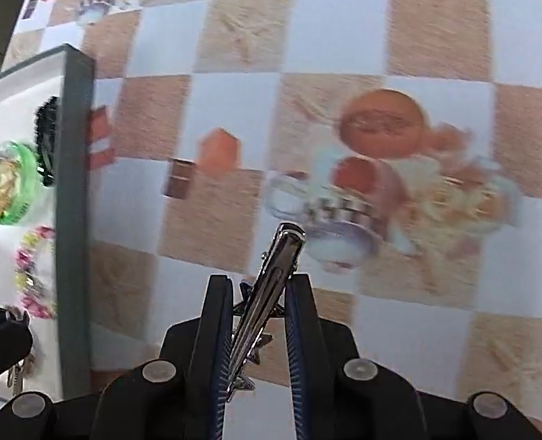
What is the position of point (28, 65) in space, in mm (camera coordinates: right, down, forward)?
(-212, -131, 314)

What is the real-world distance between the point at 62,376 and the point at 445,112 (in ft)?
0.973

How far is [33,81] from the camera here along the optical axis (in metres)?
0.338

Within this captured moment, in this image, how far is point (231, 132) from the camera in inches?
10.53

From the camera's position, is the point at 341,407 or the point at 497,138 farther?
the point at 497,138

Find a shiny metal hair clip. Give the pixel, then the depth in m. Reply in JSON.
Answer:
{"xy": [267, 292], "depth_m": 0.132}

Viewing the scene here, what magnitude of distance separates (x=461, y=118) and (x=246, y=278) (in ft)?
0.508

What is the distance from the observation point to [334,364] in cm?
8.7

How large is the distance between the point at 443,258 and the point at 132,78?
0.252m

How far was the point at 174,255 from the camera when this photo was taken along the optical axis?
274 millimetres

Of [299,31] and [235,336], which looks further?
[299,31]

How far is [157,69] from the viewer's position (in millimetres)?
296

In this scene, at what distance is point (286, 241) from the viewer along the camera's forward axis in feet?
0.431

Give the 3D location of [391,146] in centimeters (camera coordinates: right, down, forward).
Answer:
(6.8, -4.0, 23.1)

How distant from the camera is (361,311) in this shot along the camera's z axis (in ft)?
0.748

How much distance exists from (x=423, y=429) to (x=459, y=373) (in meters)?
0.165

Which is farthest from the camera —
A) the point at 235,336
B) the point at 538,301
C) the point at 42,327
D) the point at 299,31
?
the point at 42,327

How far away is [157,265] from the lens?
10.93 inches
